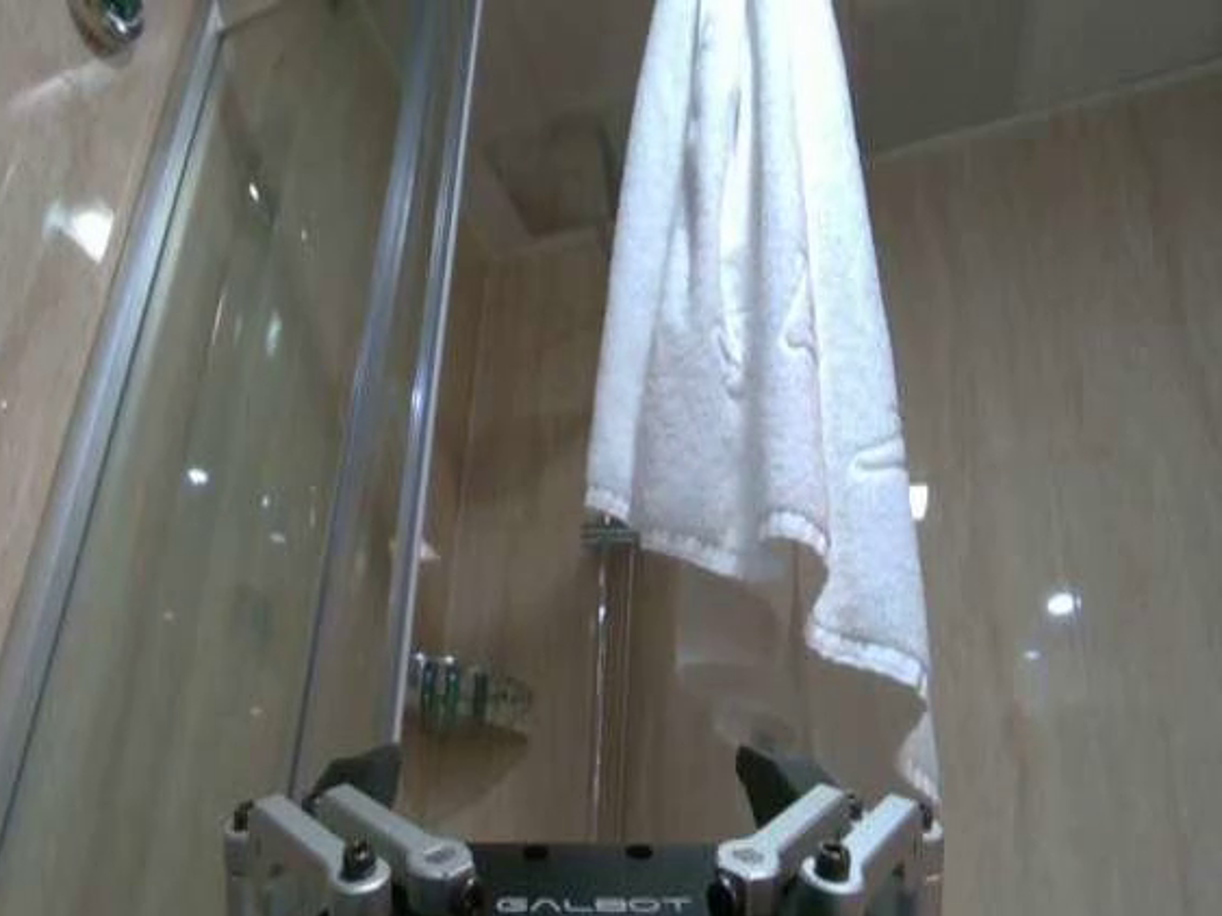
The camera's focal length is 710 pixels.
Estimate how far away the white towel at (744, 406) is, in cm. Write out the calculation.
Physical span ≈ 26.1 cm
Opposite edges: (594, 427), (895, 387)
Span in the image = √((895 - 594)² + (427 - 387)²) = 304 px
Depth = focal length · physical span / span in the image = 710 · 26.1 / 304 = 61.0 cm
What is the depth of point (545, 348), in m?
1.762
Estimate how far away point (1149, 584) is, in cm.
111.0
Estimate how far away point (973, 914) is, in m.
1.058
